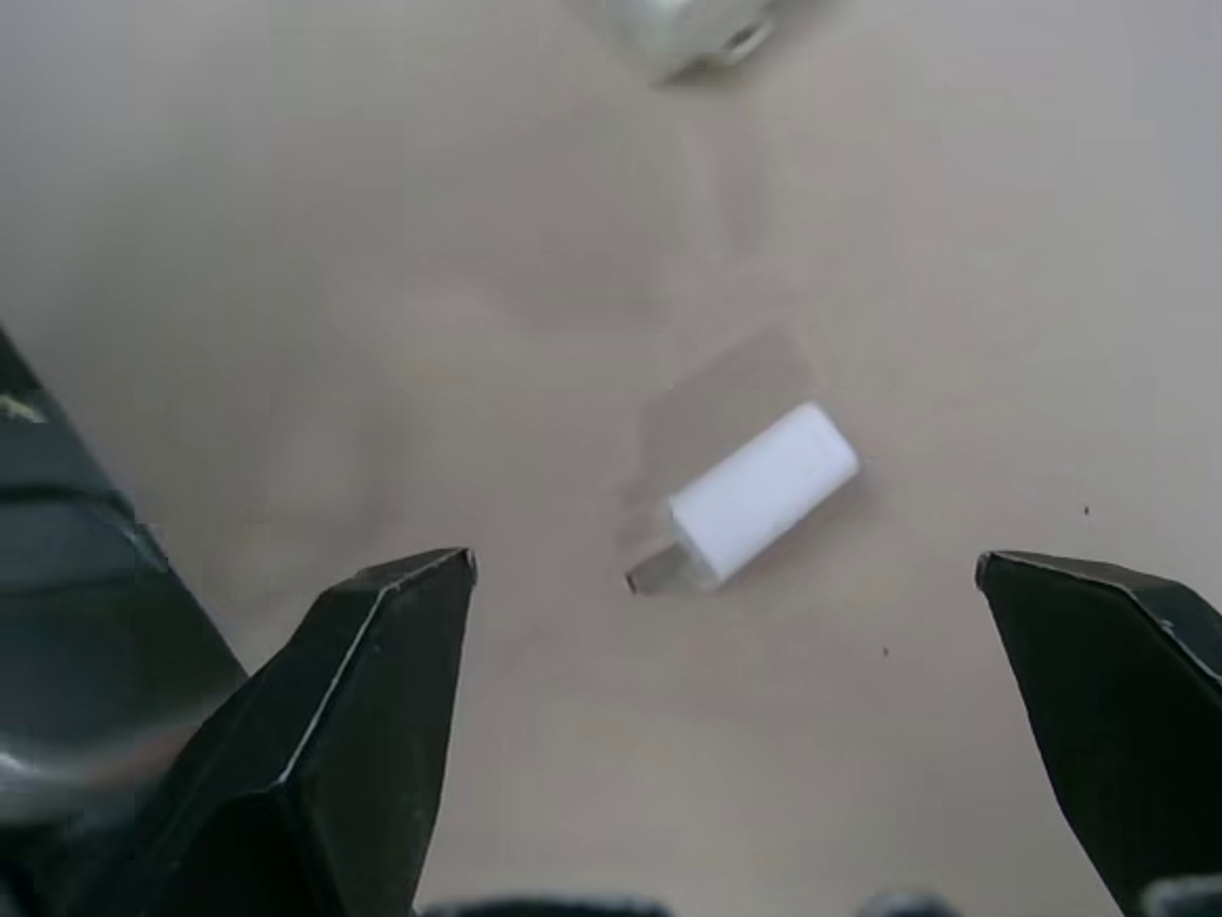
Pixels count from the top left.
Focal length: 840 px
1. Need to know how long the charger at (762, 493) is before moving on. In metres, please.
0.066
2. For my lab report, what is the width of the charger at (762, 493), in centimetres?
2.2
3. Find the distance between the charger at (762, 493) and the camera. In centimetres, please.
19.3
